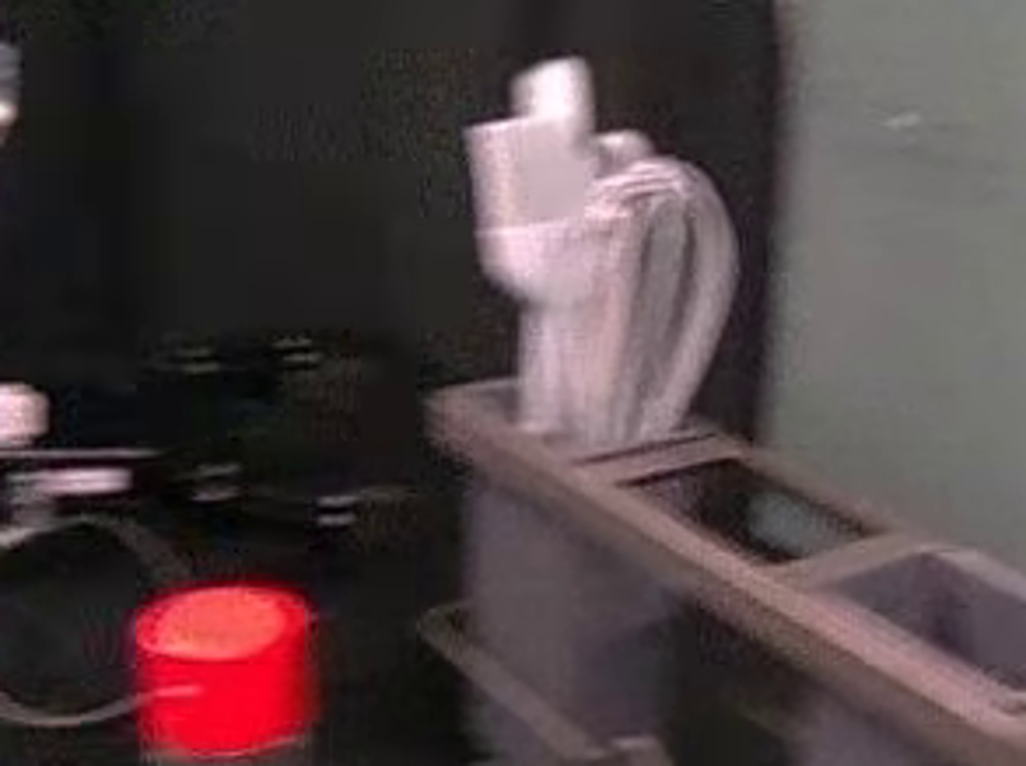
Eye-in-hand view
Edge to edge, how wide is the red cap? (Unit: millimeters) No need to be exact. Approx. 33 millimeters.
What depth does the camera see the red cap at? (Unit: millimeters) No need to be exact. Approx. 256 millimeters.
